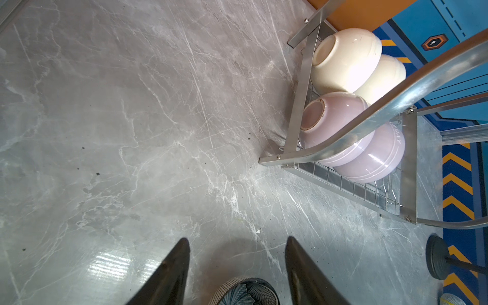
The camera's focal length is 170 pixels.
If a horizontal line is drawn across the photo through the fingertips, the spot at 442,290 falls below it.
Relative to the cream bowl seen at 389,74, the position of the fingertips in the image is lower.
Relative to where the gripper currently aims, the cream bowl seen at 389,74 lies 24.5 centimetres to the right and 6.5 centimetres up.
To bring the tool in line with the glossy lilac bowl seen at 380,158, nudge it right.
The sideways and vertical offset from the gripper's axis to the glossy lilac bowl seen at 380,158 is 20.9 centimetres to the right and 3.6 centimetres down.
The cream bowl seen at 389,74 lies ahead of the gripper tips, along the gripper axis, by 23.8 centimetres.
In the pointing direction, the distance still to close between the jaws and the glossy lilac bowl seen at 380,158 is 15.7 centimetres.
